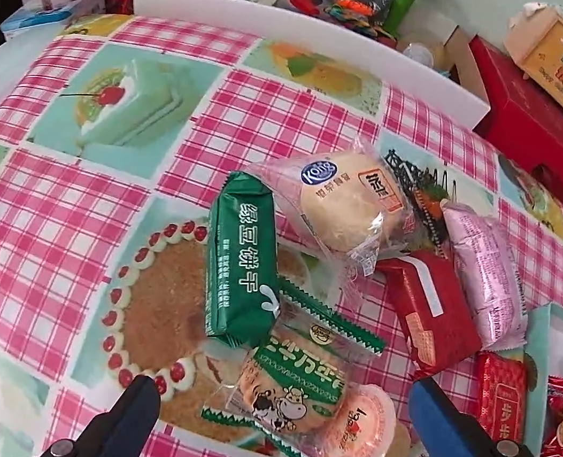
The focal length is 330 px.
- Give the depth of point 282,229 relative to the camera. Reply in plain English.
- The distance from the camera to point 282,229 is 191 millimeters.
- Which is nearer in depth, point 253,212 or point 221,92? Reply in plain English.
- From the camera's viewpoint, the closer of point 253,212 and point 221,92 is point 253,212.
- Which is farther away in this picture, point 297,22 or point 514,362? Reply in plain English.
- Depth comparison of point 297,22 and point 514,362: the farther is point 297,22.
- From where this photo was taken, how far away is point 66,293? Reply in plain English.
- Along the camera's viewing axis, point 66,293 is 144 millimeters out.
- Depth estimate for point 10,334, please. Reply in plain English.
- In this image, the depth of point 10,334 is roughly 126 millimeters.
